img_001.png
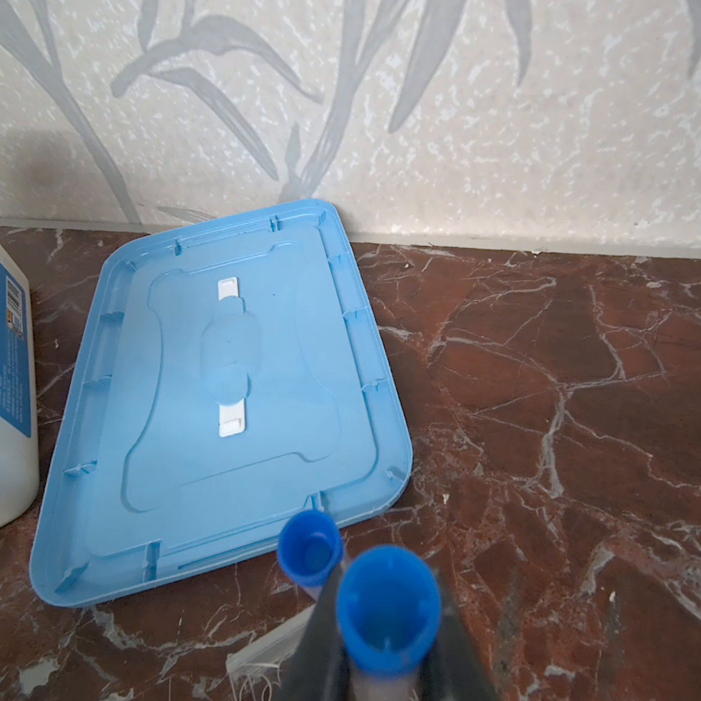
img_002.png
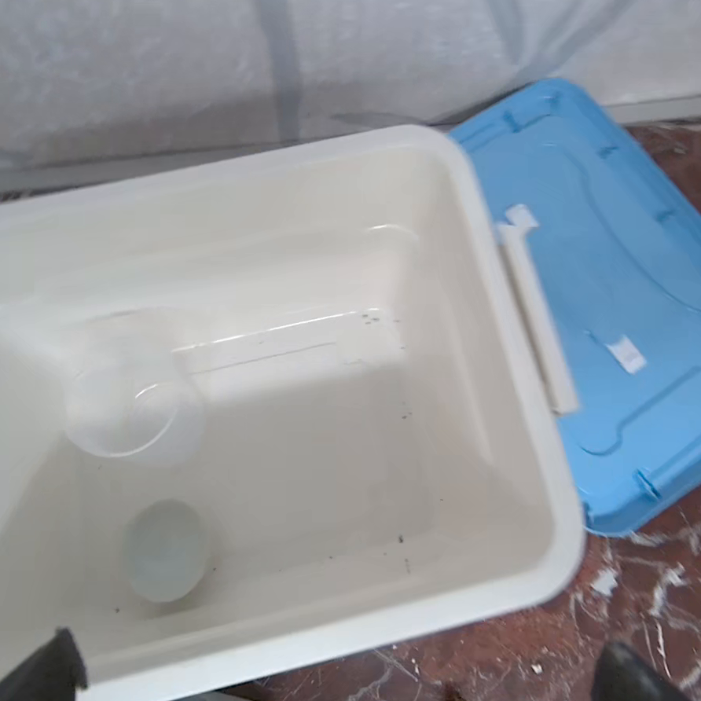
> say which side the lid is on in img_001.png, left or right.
left
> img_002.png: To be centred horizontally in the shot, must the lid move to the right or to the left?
left
